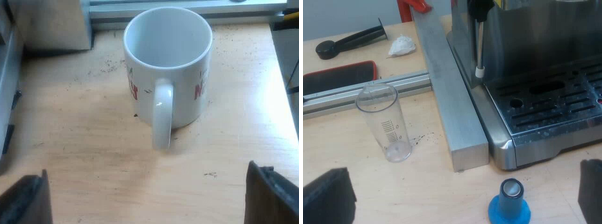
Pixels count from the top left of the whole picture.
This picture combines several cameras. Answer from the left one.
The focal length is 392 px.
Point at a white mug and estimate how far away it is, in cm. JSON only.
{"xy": [170, 61], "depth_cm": 42.7}
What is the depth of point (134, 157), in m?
0.394
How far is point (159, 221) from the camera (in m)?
0.355
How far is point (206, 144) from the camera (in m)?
0.398
